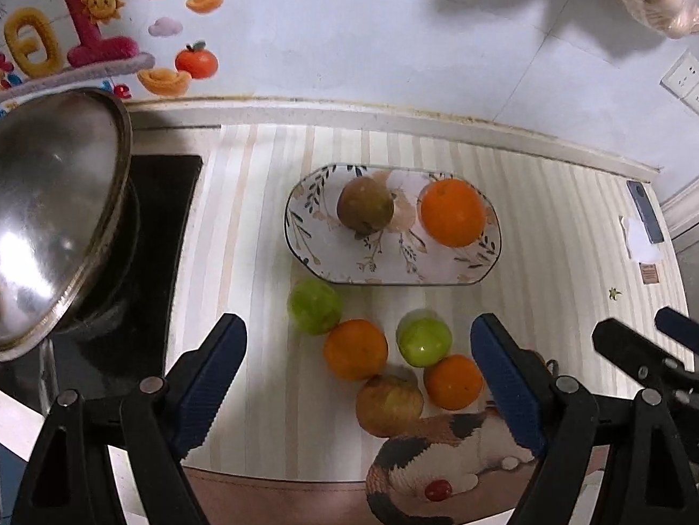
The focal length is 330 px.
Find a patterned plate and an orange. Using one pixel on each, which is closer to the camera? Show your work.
Patterned plate: pixel (400, 255), depth ≈ 39.8 cm
Orange: pixel (355, 345), depth ≈ 30.6 cm
Compare the depths: 30.6 < 39.8
Closer: orange
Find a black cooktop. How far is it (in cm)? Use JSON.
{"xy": [106, 364], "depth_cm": 28.1}
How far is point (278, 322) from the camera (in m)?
0.349
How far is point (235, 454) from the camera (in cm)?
27.5
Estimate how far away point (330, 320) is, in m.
0.320
